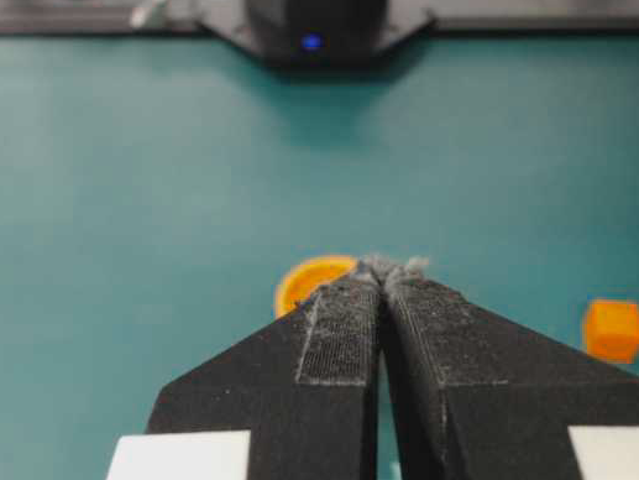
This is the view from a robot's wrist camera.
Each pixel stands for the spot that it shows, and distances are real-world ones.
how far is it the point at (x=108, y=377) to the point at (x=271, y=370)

I'd say 37.0 centimetres.

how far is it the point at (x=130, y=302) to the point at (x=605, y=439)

I'd say 42.7 centimetres.

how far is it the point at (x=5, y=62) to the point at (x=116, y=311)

I'd say 27.9 centimetres.

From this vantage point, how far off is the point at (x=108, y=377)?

I'd say 44.7 centimetres.

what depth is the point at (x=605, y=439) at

Roughly 8.0 centimetres.

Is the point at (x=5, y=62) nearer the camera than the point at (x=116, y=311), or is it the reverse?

Looks like the point at (x=116, y=311).

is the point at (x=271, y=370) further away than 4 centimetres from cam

Yes.

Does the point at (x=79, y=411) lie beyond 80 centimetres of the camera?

No.

